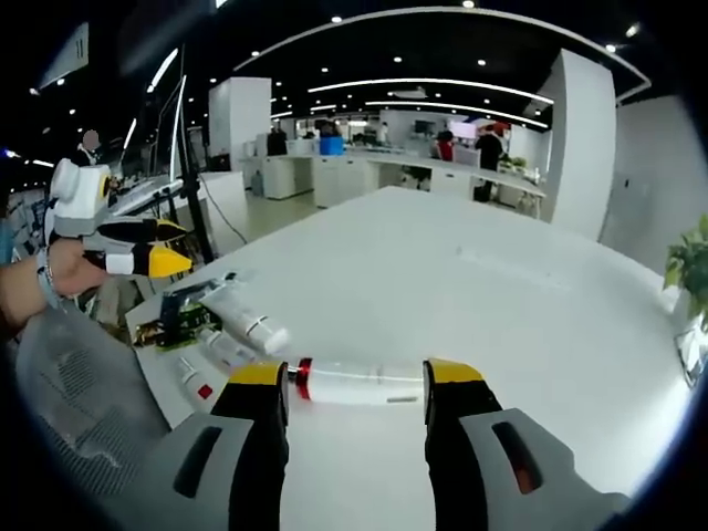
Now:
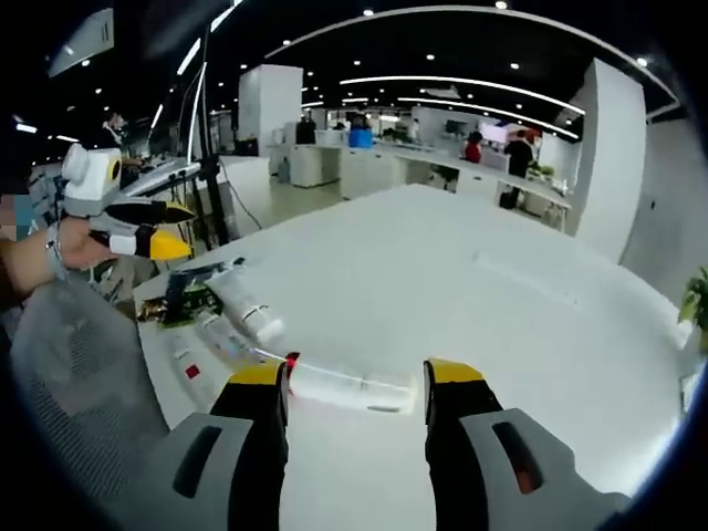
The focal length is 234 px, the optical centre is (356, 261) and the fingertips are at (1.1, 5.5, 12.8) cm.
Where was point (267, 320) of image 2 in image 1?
[270, 331]
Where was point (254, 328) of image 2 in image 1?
[260, 340]
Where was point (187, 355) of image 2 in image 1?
[196, 376]
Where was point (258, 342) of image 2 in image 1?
[266, 354]
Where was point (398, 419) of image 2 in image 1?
[407, 414]
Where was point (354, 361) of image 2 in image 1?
[362, 360]
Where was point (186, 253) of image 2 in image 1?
[188, 268]
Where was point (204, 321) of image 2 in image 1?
[207, 339]
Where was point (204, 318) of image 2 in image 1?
[206, 336]
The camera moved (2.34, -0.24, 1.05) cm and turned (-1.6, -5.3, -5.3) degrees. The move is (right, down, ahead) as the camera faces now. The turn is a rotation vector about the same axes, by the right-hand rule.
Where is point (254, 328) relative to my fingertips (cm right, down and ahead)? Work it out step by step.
In image 1: (260, 340)
Lens distortion: small
With the camera's turn undone = (260, 340) rotated by (1.6, 5.3, 5.3) degrees = (279, 322)
Shift in x = 279 - 254 = 25 px
Pixels from centre = 279 - 356 = -77 px
Depth = (focal length × move right - pixels from centre × move ahead) / shift = (234 × 2.34 - (-77) × 1.05) / 25 = (547.56 - (-80.85)) / 25 = 628.41 / 25 = 25.1 cm
Right of the camera ≈ -12.0 cm
Down from the camera ≈ 7.9 cm
Offset = (right, down, depth) - fingertips = (-12.0, 7.9, 25.1) - (1.1, 5.5, 12.8) = (-13.1, 2.4, 12.3) cm
Between the fingers? no
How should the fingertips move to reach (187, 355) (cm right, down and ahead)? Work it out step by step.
In image 1: (196, 376)
Lens distortion: too large to triangulate
Estimated depth ≈ 19.8 cm
Right of the camera ≈ -19.1 cm
Down from the camera ≈ 10.6 cm
Offset = (right, down, depth) - fingertips = (-19.1, 10.6, 19.8) - (1.1, 5.5, 12.8) = (-20.2, 5.1, 7.0) cm
Between the fingers? no
